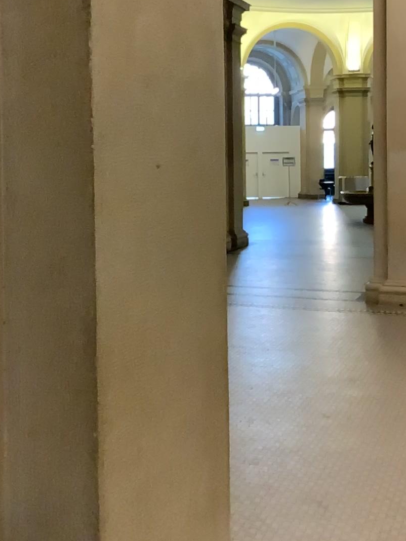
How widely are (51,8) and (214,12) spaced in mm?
560

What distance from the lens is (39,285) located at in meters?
1.40

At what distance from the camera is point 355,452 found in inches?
179

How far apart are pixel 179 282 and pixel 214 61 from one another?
0.51 meters

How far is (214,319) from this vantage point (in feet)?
6.33

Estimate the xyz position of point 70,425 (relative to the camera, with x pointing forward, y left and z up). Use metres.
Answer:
(1.45, 0.23, -0.27)

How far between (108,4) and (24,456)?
2.62 ft

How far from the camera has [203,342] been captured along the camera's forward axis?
6.21 feet

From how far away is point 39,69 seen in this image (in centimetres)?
135

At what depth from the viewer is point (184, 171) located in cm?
171

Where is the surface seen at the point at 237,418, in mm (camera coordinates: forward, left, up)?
(5098, -211, -902)

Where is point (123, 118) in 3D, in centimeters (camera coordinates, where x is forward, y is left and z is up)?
(145, 15, 28)

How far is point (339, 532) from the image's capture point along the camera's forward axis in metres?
3.67

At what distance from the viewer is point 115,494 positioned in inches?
59.2

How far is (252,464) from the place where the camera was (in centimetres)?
442
